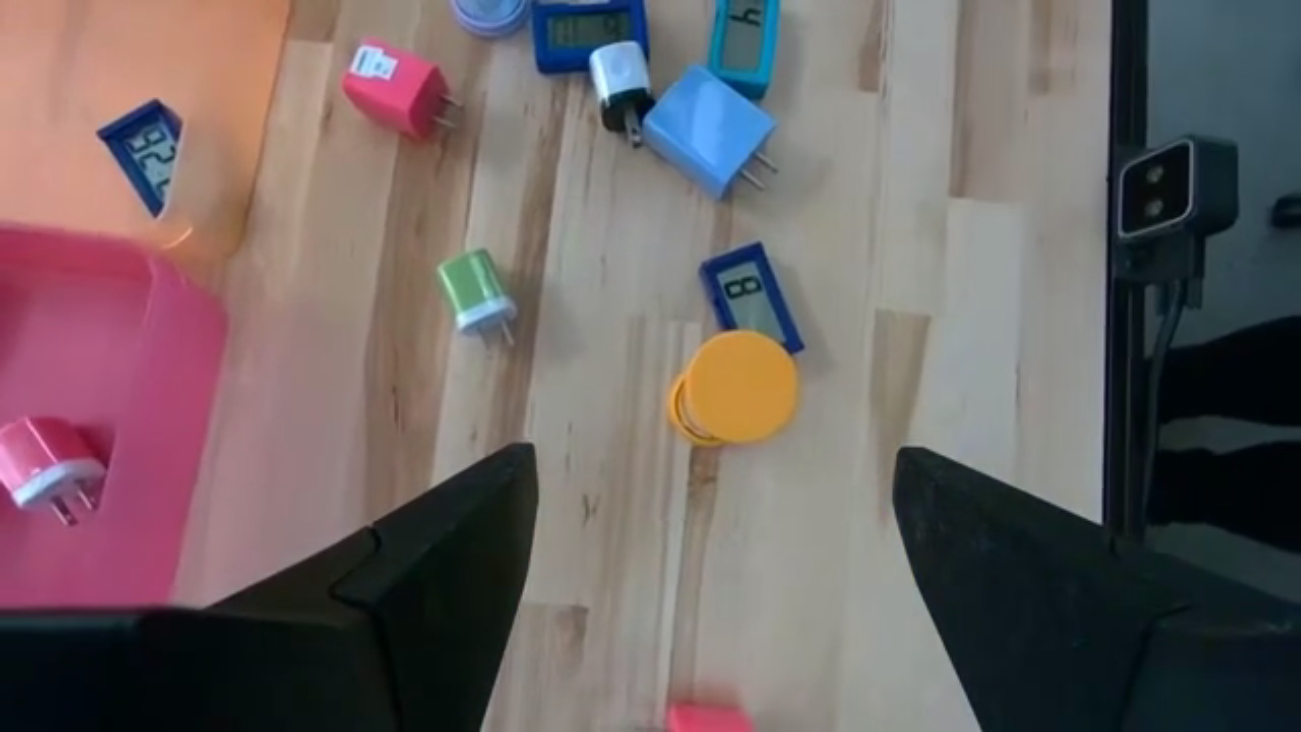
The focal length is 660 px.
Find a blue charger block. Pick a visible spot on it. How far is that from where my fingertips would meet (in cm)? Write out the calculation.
Where the fingertips would meet: pixel (716, 487), depth: about 11.0 cm
Blue charger block: pixel (706, 129), depth: about 34.1 cm
Ahead = object depth - fingertip depth = 34.1 - 11.0 = 23.1 cm
Right of the fingertips: about 1.7 cm
Down from the fingertips: about -14.5 cm
Straight-line distance = sqrt(ahead^2 + right^2 + down^2) = sqrt(23.1^2 + 1.7^2 + (-14.5)^2) = 27.3 cm
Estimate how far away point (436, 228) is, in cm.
35.4
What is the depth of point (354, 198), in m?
0.354
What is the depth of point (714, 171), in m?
0.340
